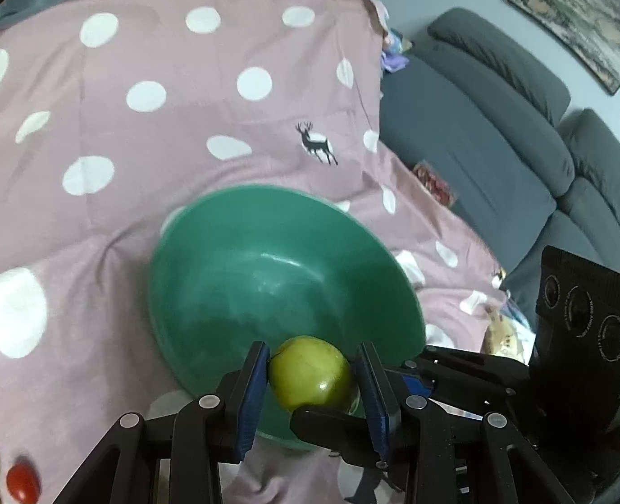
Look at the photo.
Roughly how far is the spot at pixel (363, 96) from the spot at pixel (248, 299) in the actual scene (centimetres)? Format: JSON
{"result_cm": 53.4}
Between the spot at pixel (143, 99) and the spot at pixel (335, 488), how far is it (centimetres)? Format: JSON
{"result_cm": 55.4}
Estimate how far the spot at pixel (253, 249) lies from the spot at pixel (372, 387) in the physical scene. (in centimetres) Format: JSON
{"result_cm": 20.0}
how far away is the spot at pixel (372, 387) from the camera in this shot
(in centimetres) Format: JSON
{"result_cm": 8.4}
Tell me whether the spot at pixel (335, 488) is closer to the camera than the spot at pixel (248, 299). Format: JSON
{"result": true}
